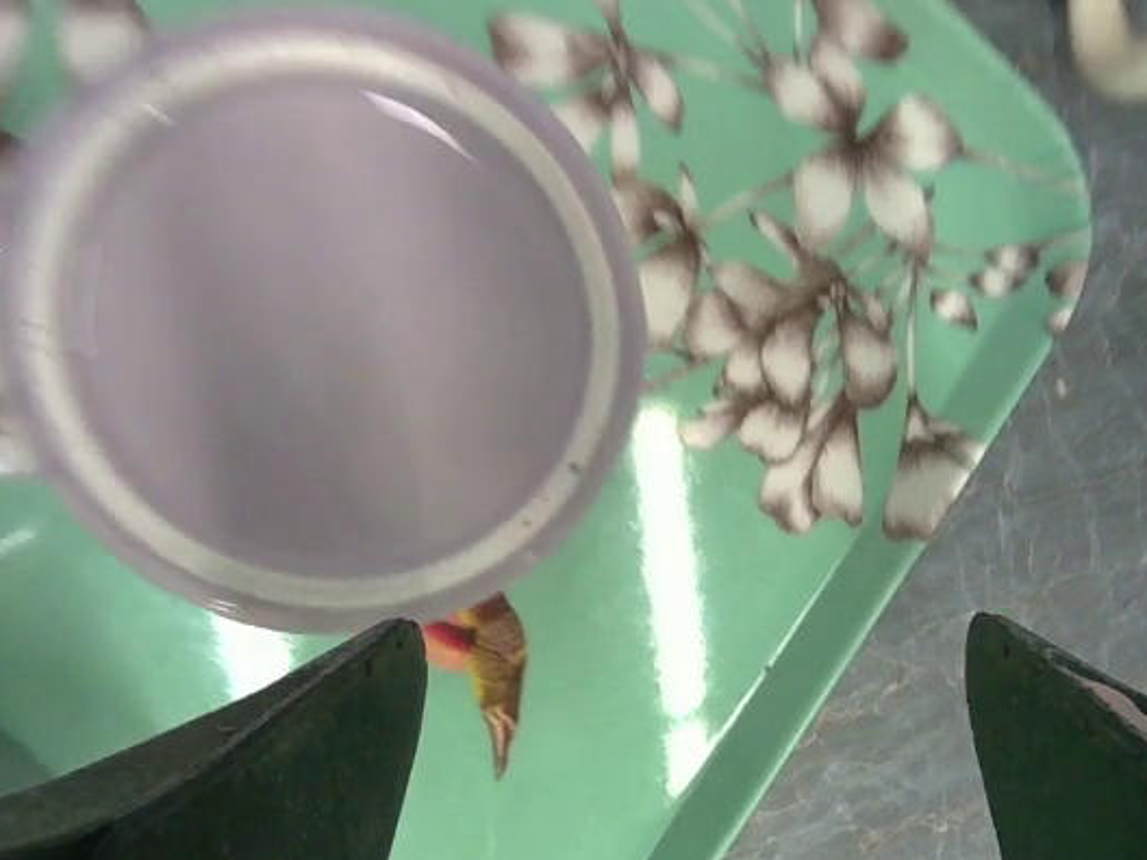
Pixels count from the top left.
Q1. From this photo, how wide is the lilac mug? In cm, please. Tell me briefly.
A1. The lilac mug is approximately 9.5 cm in width.

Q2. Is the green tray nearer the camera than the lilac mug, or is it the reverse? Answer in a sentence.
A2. In the comparison between the green tray and the lilac mug, the closer to the camera is the lilac mug.

